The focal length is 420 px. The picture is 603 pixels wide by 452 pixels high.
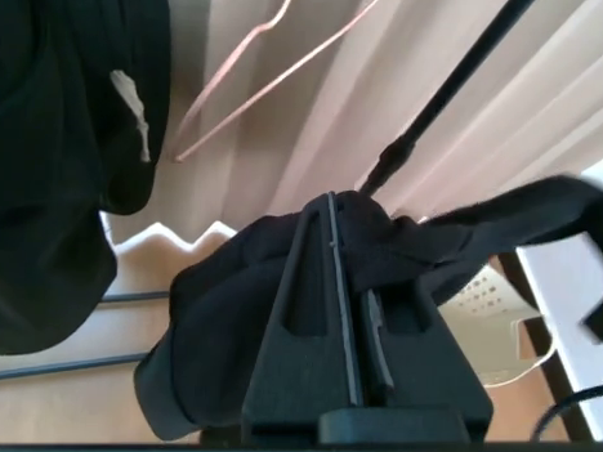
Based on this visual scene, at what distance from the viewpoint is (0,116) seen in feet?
0.715

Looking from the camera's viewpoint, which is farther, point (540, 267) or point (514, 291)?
point (540, 267)

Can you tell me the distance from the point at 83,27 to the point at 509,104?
0.918 meters

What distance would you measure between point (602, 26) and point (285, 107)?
61.4 centimetres

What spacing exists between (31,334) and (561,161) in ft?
4.598

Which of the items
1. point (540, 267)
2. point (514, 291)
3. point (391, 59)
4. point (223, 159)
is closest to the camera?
point (391, 59)

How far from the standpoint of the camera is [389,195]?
1.234 m

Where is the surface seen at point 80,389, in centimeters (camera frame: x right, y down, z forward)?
(-54.0, 40.1, 102.9)

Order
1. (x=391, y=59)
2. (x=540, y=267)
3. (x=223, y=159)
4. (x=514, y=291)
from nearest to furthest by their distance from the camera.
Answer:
(x=391, y=59), (x=223, y=159), (x=514, y=291), (x=540, y=267)

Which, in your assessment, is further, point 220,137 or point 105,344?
point 105,344

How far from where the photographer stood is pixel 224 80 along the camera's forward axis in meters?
0.748

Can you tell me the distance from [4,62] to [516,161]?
4.165ft

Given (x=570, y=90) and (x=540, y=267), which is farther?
(x=540, y=267)

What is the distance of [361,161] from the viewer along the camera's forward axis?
3.442 feet

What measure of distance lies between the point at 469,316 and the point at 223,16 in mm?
1105

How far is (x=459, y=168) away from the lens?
1.162 meters

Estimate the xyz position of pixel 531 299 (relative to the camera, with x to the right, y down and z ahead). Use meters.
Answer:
(0.847, 0.271, 1.522)

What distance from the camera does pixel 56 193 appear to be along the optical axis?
0.956 ft

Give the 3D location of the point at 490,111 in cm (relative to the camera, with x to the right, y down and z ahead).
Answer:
(42.5, -25.8, 93.4)

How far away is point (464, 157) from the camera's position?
1.121 metres

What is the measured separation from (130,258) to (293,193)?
0.505m

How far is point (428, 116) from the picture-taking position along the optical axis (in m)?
0.516

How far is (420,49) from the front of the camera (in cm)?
77.4
